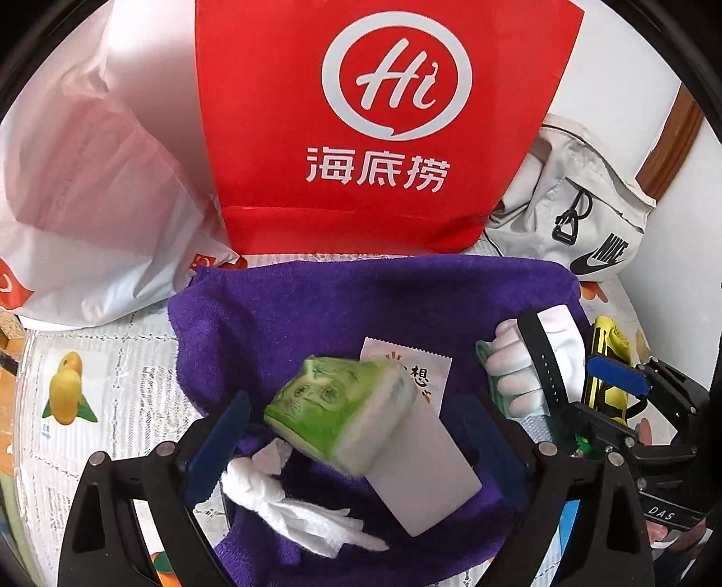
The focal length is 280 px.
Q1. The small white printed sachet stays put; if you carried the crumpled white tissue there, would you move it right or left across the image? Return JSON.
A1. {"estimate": "right"}

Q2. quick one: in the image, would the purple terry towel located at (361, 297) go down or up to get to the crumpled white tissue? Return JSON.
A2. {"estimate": "down"}

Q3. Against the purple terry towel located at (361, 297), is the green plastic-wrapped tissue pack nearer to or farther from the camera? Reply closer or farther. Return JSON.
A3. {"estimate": "closer"}

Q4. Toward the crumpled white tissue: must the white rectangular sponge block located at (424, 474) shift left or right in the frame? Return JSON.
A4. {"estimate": "left"}

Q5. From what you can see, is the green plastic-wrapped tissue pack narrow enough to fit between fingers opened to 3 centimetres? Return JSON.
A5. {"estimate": false}

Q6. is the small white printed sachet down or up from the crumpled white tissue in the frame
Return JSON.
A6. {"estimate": "up"}

